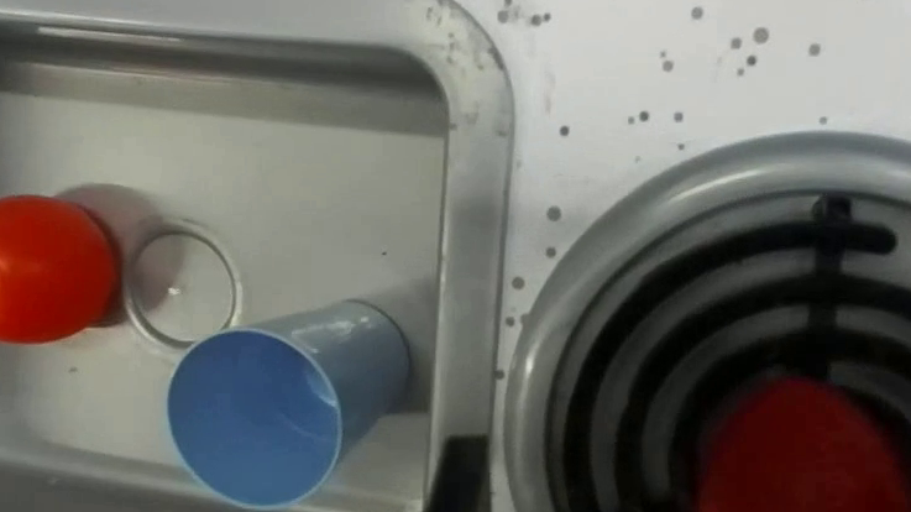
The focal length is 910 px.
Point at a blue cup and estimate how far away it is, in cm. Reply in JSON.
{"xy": [288, 384], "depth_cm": 23.6}
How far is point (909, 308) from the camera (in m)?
0.197
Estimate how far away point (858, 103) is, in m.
0.195
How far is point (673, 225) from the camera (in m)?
0.201
